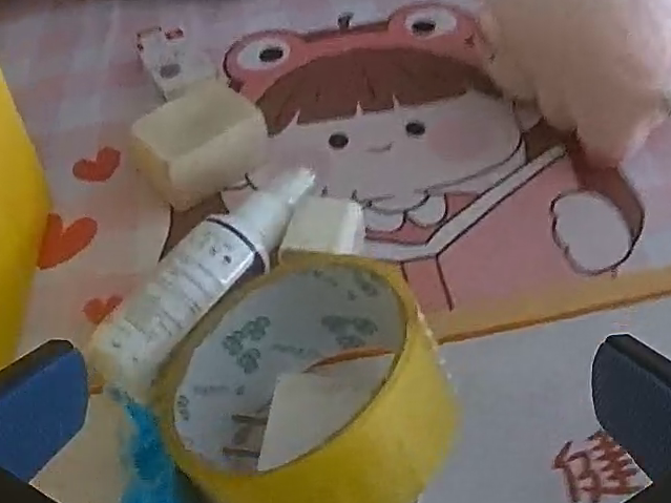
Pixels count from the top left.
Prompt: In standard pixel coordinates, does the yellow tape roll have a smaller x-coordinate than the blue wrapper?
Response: No

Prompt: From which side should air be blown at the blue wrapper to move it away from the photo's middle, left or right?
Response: Right

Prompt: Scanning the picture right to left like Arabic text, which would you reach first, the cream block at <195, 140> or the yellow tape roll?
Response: The yellow tape roll

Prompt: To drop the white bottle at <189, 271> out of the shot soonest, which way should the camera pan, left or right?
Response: Right

